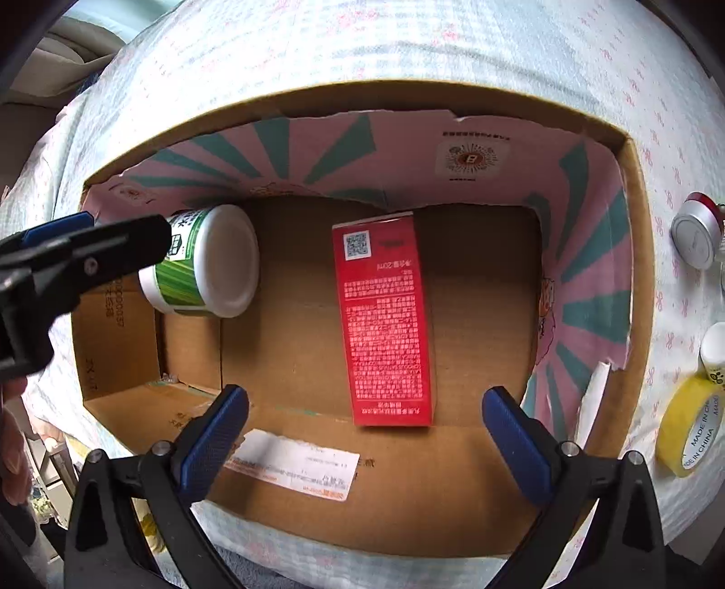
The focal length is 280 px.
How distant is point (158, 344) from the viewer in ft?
0.659

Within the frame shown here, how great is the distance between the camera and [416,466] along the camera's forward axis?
0.122 meters

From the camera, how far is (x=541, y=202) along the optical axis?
120mm

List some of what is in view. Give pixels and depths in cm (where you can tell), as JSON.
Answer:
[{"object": "silver-capped jar", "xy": [696, 232]}, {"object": "yellow tape roll", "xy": [689, 429]}, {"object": "box", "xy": [638, 272]}, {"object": "red carton", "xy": [385, 322], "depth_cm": 12.7}]

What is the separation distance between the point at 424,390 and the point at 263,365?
0.384 ft

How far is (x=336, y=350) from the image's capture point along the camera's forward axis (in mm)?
172

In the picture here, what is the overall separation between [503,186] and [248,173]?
13.3cm

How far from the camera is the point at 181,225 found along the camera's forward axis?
12.2 cm

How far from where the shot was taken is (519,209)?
0.139 m

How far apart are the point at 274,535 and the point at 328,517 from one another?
26 millimetres

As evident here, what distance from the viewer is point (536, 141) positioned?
73 mm

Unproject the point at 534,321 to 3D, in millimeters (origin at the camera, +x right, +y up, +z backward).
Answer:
(104, -7, -145)

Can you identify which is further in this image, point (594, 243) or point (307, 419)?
point (307, 419)

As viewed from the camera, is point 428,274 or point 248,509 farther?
point 428,274

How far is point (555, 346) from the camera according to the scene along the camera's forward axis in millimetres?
115

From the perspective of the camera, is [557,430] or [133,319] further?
[133,319]

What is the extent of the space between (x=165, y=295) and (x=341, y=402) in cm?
12.8

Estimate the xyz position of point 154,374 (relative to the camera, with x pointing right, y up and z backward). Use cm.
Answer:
(-18.9, -5.8, -19.4)
